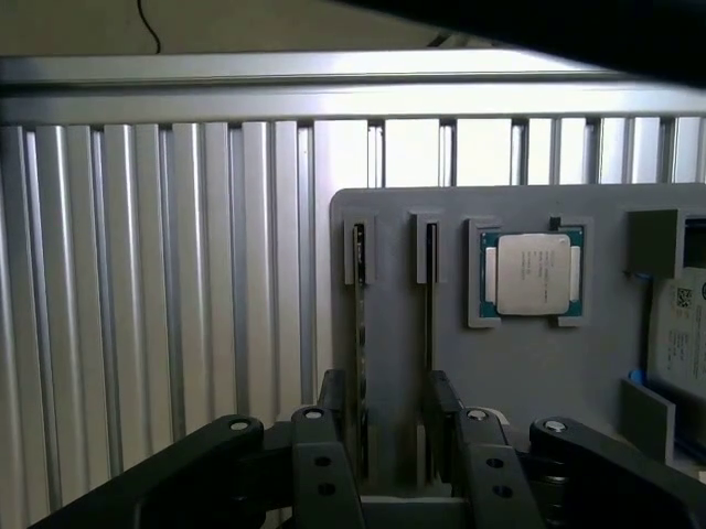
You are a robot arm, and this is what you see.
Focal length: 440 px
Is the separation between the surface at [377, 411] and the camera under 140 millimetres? nope
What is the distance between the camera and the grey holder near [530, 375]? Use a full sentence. The camera depth at the grey holder near [530, 375] is 242 millimetres.
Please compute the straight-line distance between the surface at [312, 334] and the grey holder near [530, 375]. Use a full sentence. A straight line from the surface at [312, 334] to the grey holder near [530, 375] would be 125 millimetres long.
